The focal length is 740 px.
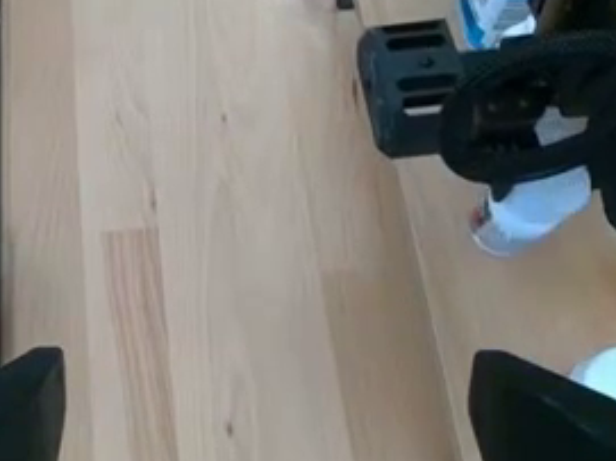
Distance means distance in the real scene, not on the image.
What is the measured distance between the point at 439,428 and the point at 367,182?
15.5cm

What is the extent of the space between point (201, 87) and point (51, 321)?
18.6cm

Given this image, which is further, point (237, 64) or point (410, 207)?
point (237, 64)

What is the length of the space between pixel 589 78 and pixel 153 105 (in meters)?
0.30

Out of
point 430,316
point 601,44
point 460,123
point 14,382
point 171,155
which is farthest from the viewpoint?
point 171,155

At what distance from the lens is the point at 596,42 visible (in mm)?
253

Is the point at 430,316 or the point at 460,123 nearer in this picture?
the point at 460,123

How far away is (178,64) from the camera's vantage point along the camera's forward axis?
1.641 feet

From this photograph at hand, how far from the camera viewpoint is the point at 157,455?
15.68 inches

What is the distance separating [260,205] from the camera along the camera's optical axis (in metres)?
0.46

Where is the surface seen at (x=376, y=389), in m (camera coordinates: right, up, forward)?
(0.037, -0.090, 0.424)

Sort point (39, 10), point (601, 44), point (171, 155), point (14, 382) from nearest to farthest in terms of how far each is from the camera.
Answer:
1. point (14, 382)
2. point (601, 44)
3. point (171, 155)
4. point (39, 10)

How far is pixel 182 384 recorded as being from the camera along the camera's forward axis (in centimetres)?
41.5

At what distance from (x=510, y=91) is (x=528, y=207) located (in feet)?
0.31

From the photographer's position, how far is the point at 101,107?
0.48 metres

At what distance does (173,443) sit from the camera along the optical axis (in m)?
0.40

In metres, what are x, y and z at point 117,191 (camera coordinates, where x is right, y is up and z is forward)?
(-0.123, 0.025, 0.460)

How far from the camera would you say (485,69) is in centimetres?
27.8

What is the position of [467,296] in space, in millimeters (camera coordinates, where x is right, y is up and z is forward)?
(82, -35, 404)

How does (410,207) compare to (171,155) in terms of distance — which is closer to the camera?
(410,207)

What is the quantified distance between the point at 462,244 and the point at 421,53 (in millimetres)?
153

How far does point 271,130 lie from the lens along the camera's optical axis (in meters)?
0.49

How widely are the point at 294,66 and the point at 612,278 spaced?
23.7 centimetres
